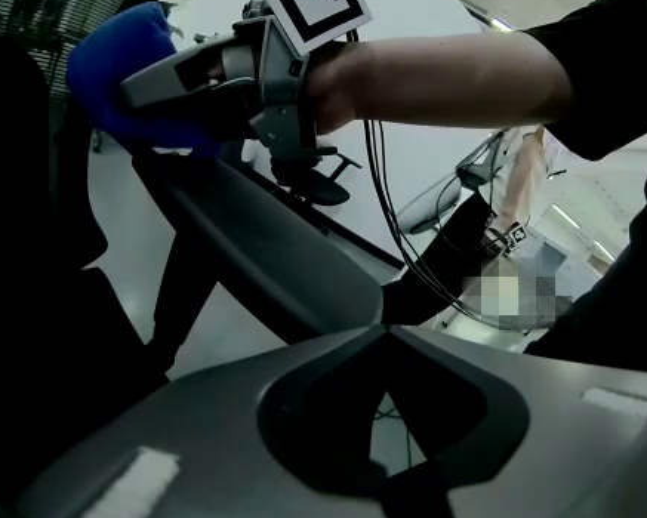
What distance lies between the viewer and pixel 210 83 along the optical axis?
0.414 feet

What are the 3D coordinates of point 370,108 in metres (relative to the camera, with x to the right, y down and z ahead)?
(0.036, -0.131, 0.165)

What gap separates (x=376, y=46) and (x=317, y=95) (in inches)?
2.55

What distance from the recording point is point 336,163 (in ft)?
6.026

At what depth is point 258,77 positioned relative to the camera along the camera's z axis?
0.425ft

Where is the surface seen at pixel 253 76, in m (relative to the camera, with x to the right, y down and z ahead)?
(-0.057, -0.124, 0.129)

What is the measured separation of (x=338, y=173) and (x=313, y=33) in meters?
1.826

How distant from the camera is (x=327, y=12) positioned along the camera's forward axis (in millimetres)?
97

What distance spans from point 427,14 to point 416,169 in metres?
1.437

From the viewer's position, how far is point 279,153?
0.185 meters

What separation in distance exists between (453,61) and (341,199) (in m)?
1.487

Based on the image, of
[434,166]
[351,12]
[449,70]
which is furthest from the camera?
[434,166]

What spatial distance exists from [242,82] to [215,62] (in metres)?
0.023

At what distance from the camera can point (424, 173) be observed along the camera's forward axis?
1671 mm

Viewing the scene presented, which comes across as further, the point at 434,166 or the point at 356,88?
the point at 434,166

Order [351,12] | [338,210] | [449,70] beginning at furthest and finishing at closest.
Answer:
[338,210] → [449,70] → [351,12]

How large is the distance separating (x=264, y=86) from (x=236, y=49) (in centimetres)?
3.3

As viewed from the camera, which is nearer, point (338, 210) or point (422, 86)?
point (422, 86)

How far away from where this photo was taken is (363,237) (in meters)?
2.067

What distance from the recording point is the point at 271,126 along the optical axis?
0.544 ft

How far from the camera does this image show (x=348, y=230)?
2.081 meters

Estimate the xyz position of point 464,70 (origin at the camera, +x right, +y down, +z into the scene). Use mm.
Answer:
(107, -153, 116)

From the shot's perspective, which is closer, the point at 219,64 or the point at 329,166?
the point at 219,64
